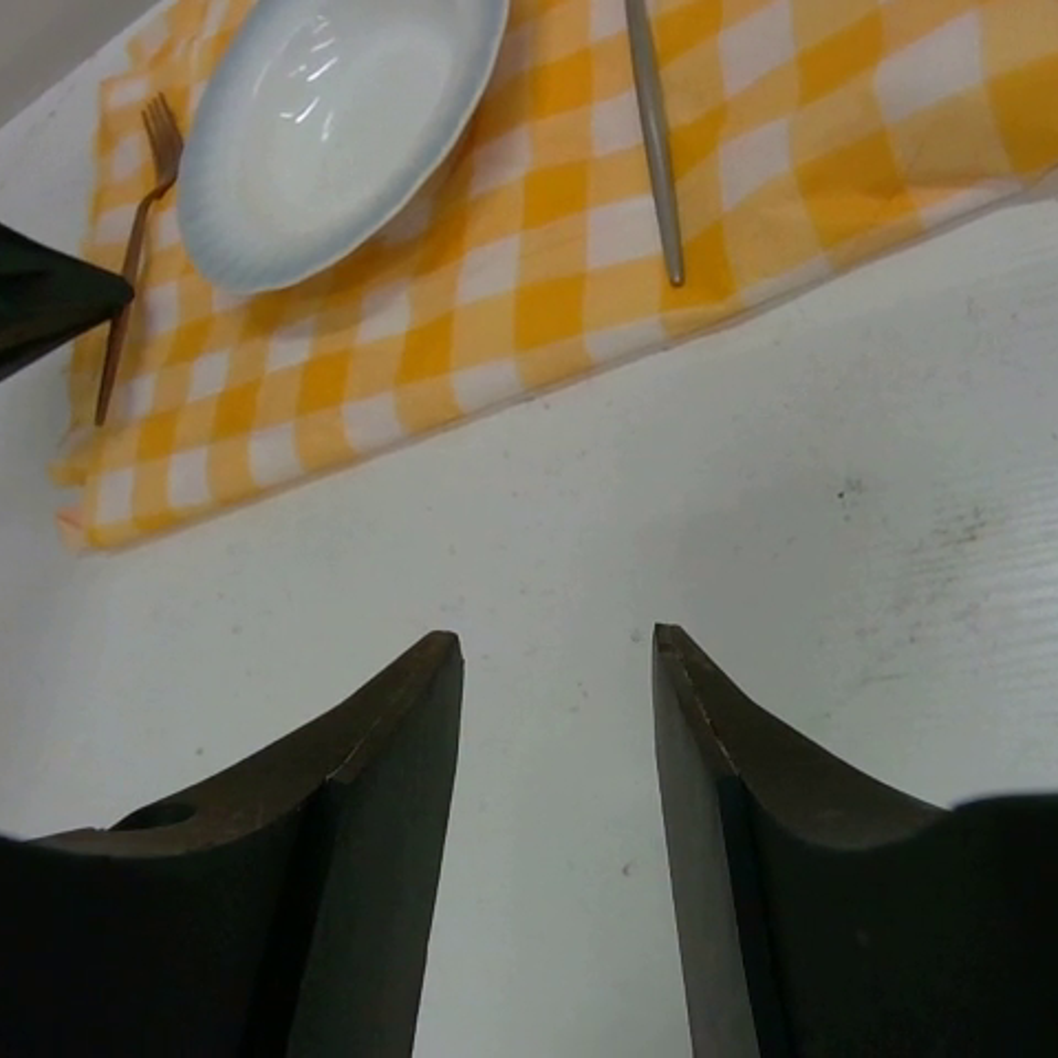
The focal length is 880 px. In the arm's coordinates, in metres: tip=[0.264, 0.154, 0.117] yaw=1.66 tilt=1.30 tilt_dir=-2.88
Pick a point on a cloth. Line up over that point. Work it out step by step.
Cloth: pixel (538, 287)
Going straight down, the gripper lands at: (766, 723)
Error right in the picture ≈ -0.056 m
Error up in the picture ≈ 0.145 m
Picture right, in the arm's axes = (cos(yaw), sin(yaw)) = (cos(1.66), sin(1.66)) = (-0.089, 0.996)
Picture up, in the arm's axes = (-sin(yaw), cos(yaw)) = (-0.996, -0.089)
Move = error right × picture right + error up × picture up = -0.056 × (-0.089, 0.996) + 0.145 × (-0.996, -0.089) = (-0.139, -0.069) m
New position = tip + move = (0.264, 0.154) + (-0.139, -0.069) = (0.125, 0.085) m
Distance to move = √((-0.139)² + (-0.069)²) = 0.155 m
Already lined up (within 0.02 m)? 0.155 ≥ 0.02, so no
